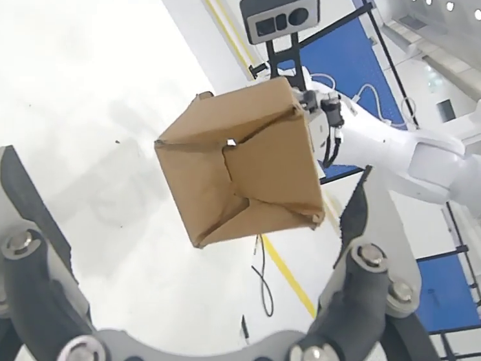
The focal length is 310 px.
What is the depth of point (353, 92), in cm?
283.3
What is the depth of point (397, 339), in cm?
7.2
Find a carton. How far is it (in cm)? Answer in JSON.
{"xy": [240, 166], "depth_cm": 19.6}
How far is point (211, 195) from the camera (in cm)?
19.8
